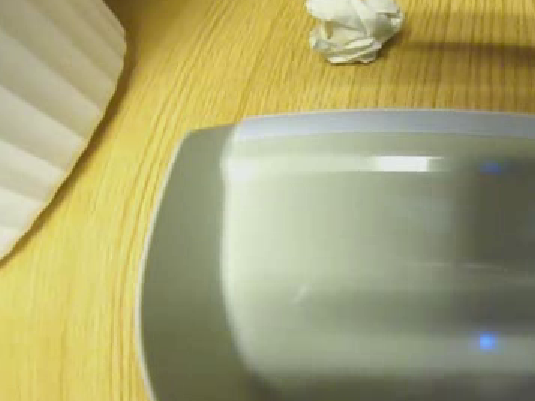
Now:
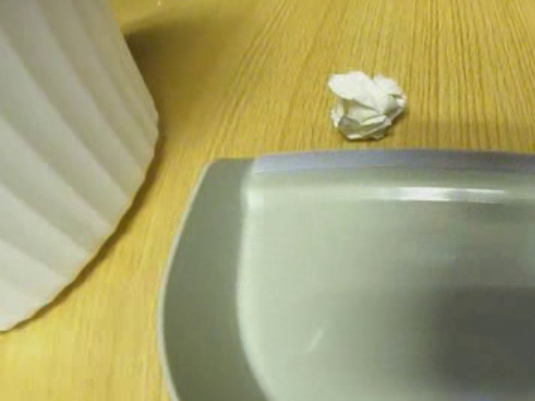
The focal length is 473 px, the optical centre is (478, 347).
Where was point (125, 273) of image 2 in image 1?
[80, 217]
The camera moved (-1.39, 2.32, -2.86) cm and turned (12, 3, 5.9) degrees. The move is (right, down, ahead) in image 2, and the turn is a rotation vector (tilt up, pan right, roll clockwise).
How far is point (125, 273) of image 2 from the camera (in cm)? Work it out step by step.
Same point in image 1: (80, 217)
Lens distortion: too large to triangulate
Estimated depth ~ 15.2 cm
